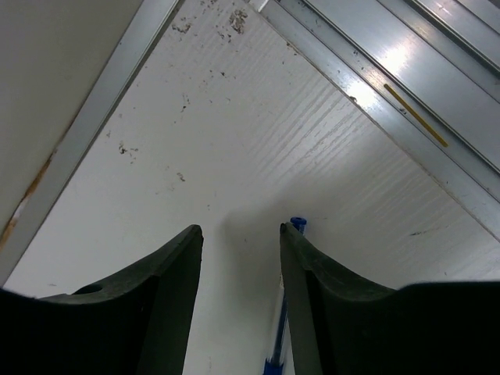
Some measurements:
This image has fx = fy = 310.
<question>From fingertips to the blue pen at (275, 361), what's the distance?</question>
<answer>85 mm</answer>
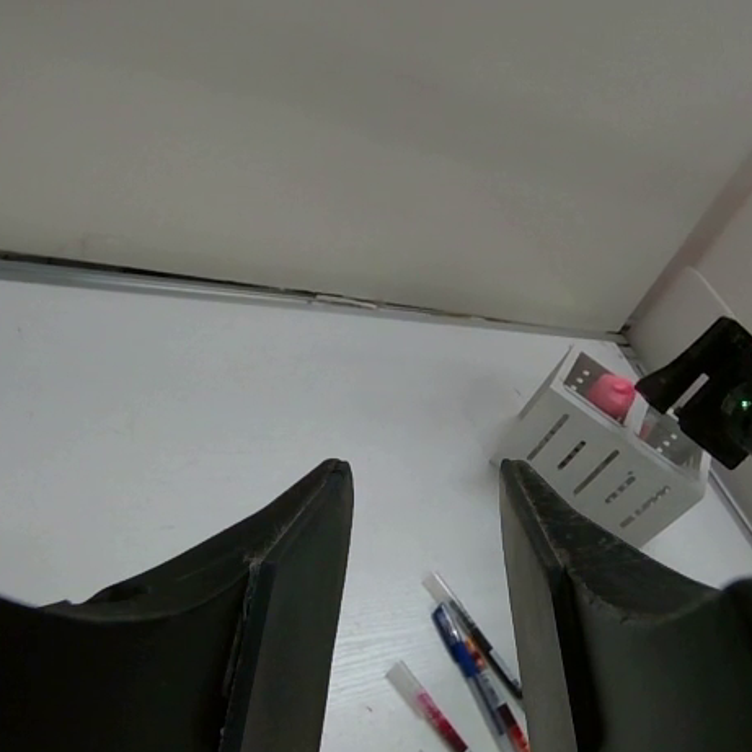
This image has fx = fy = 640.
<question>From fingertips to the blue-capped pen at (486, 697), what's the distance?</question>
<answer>434 mm</answer>
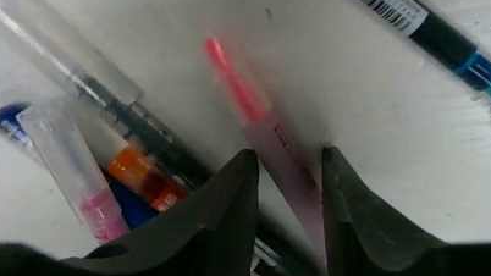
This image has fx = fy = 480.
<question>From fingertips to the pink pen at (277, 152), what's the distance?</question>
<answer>5 mm</answer>
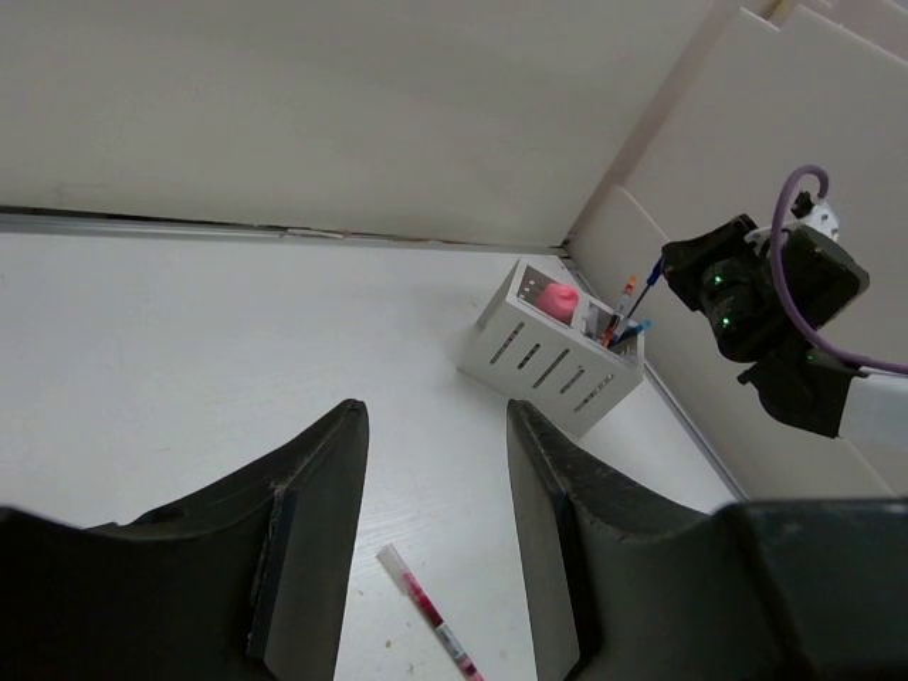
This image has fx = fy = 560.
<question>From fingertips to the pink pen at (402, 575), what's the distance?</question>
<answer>391 mm</answer>
